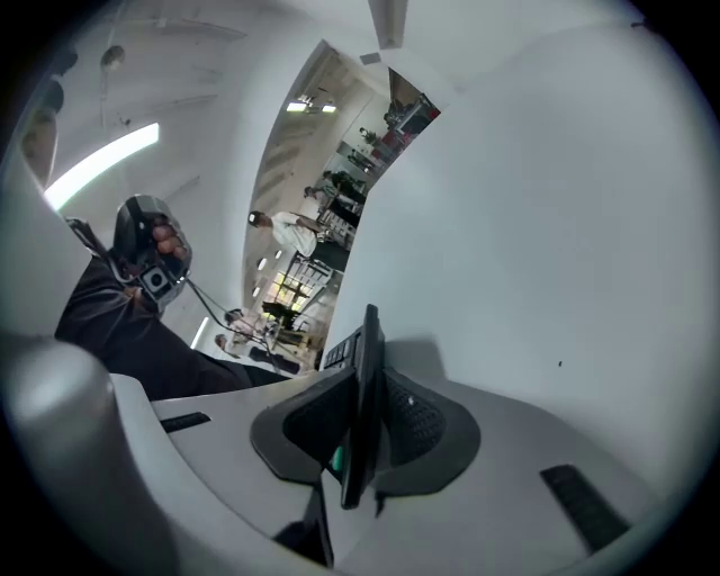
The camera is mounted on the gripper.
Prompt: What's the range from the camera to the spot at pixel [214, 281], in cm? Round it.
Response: approximately 329 cm

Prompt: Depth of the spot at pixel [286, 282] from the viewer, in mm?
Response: approximately 3486 mm

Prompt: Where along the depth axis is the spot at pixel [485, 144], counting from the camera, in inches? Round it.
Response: approximately 6 in

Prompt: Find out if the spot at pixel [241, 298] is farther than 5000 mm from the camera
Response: no

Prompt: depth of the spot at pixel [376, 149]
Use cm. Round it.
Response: approximately 394 cm

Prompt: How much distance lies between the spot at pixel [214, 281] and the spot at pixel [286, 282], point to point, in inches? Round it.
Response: approximately 75 in

